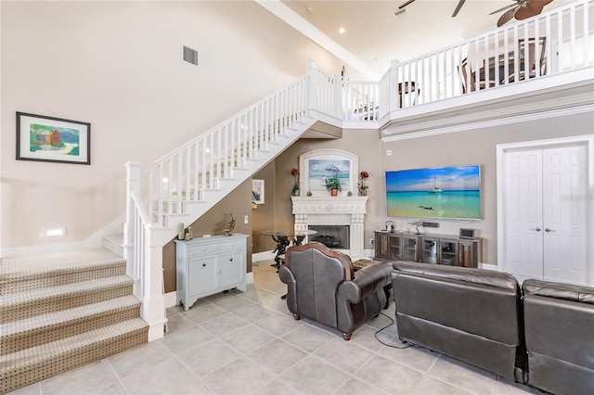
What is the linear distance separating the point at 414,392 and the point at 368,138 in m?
5.54

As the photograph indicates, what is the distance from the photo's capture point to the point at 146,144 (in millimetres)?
4492

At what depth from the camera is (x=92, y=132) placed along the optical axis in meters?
3.94

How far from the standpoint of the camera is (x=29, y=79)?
3447 millimetres

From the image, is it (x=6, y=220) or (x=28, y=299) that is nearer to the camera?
(x=28, y=299)

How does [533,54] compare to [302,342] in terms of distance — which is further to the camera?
[533,54]

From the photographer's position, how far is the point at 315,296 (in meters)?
3.16

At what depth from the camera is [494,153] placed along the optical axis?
5.20 meters

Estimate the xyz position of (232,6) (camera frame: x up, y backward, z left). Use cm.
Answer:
(407, -576, 138)

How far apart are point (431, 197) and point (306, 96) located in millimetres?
3483

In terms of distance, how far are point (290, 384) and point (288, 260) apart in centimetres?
141

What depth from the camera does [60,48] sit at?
366 centimetres

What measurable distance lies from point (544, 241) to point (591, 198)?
94 centimetres

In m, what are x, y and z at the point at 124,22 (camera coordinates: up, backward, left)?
(2.75, -4.24, 2.70)

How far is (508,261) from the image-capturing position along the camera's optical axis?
5.07 metres

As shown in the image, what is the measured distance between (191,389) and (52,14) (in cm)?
485

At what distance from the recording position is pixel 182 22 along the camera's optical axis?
195 inches

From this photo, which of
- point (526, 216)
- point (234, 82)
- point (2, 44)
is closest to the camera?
point (2, 44)

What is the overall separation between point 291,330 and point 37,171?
3.85 m

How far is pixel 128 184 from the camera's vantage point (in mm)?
3303

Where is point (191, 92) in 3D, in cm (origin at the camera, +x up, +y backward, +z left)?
(200, -513, 200)

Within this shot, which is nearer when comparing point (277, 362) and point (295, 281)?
point (277, 362)

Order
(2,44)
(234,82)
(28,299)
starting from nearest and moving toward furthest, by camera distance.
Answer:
(28,299) < (2,44) < (234,82)
